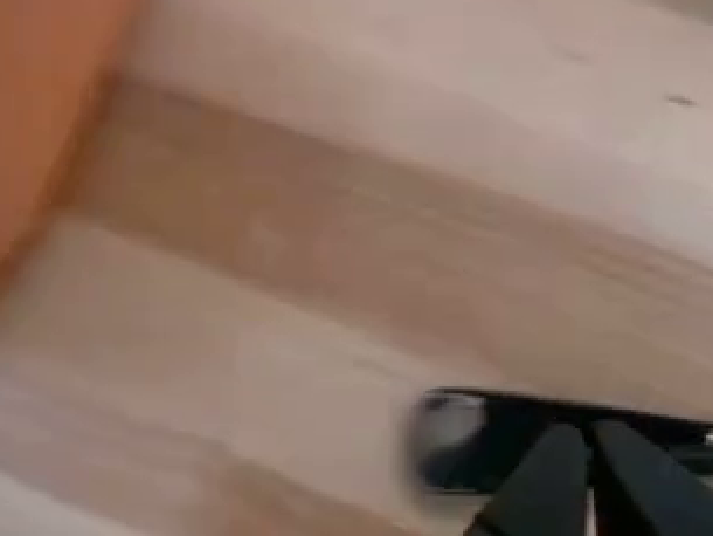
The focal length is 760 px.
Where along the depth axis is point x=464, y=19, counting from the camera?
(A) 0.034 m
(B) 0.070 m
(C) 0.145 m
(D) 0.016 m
C
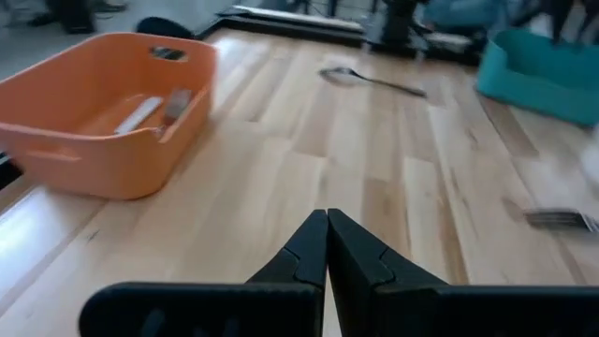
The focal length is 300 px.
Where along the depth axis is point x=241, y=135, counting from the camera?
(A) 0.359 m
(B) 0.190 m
A
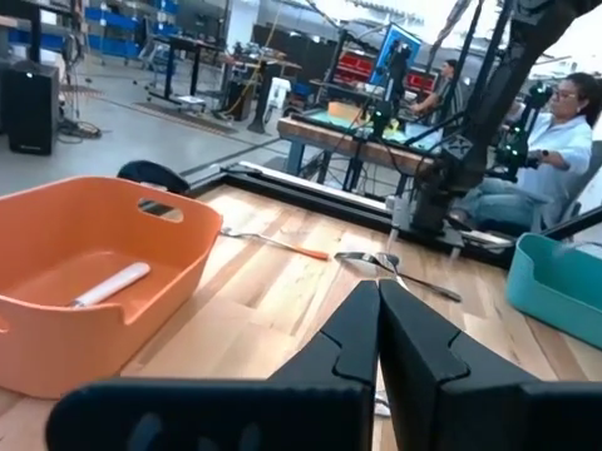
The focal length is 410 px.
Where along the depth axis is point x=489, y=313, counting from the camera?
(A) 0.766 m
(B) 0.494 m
B
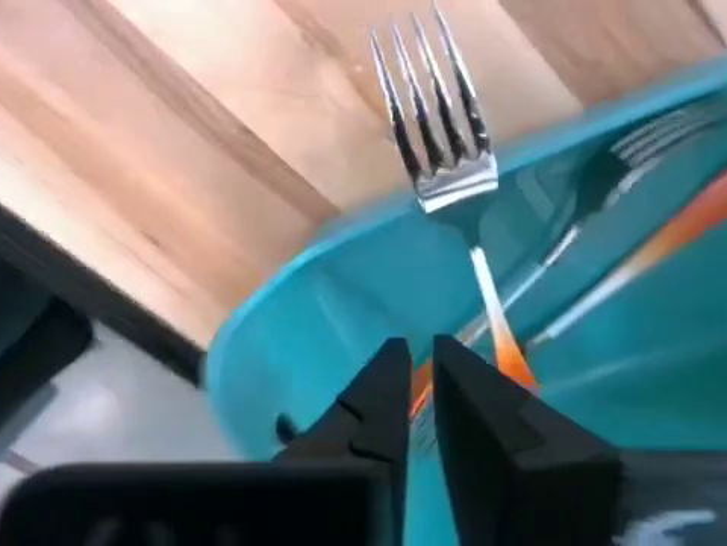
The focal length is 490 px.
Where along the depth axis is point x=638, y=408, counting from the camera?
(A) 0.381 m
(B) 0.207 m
B
